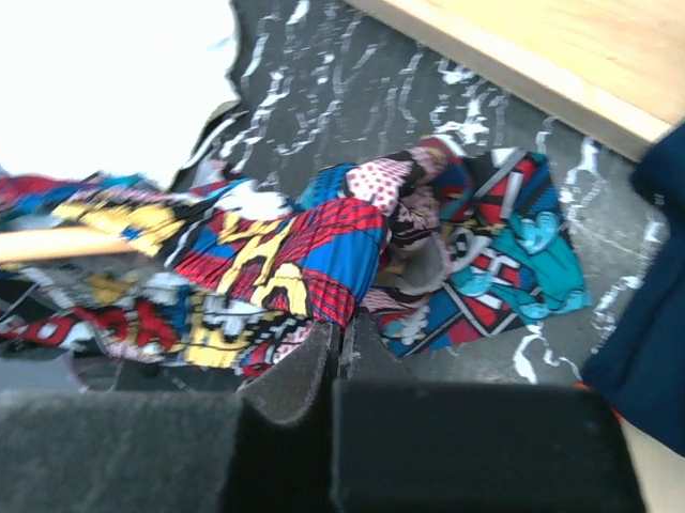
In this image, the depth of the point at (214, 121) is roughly 524 mm.
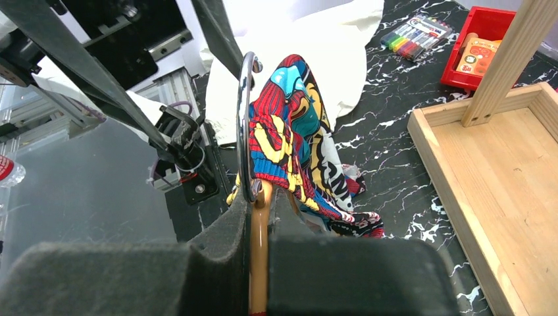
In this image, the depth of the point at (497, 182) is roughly 475 mm.
